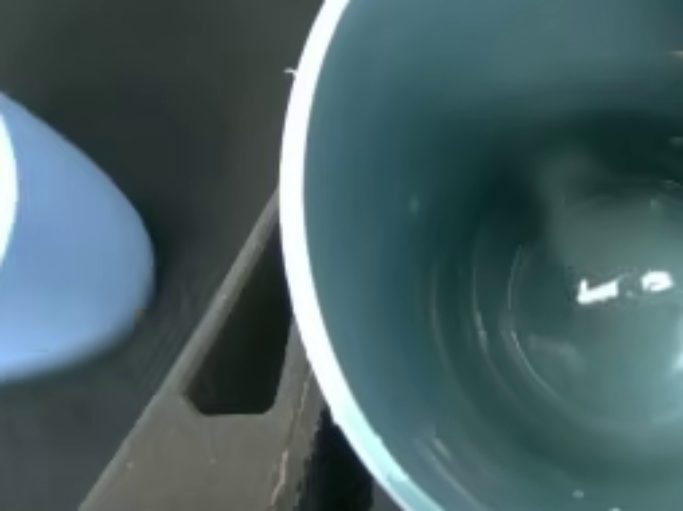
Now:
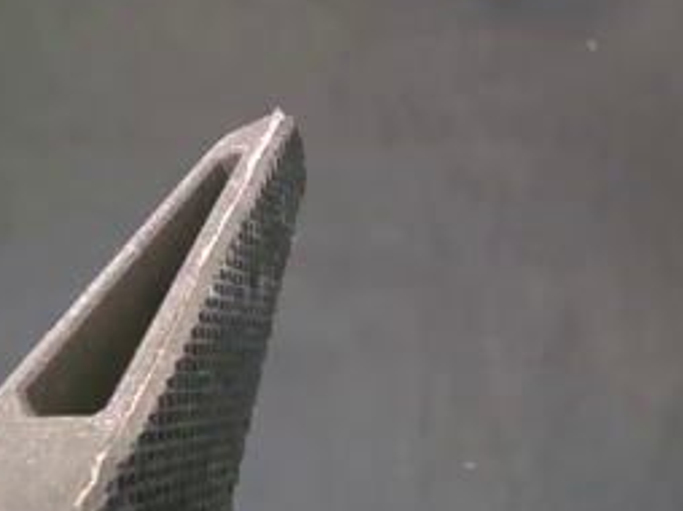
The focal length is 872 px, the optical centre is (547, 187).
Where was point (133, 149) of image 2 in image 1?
out of view
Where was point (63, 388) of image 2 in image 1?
on the gripper
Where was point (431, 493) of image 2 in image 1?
out of view
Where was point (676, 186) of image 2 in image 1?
out of view
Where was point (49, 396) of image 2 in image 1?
on the gripper
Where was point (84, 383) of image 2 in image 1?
on the gripper
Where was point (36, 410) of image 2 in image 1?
on the gripper
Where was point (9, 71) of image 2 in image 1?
out of view
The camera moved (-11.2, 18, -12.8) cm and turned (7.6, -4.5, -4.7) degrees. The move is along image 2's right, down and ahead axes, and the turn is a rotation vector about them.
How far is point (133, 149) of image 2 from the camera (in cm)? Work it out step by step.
In image 1: out of view, so can't triangulate
Estimated depth ≈ 37.8 cm
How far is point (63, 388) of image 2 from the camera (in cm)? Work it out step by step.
In image 1: it moves with the camera, so can't triangulate
Estimated depth ≈ 8.3 cm
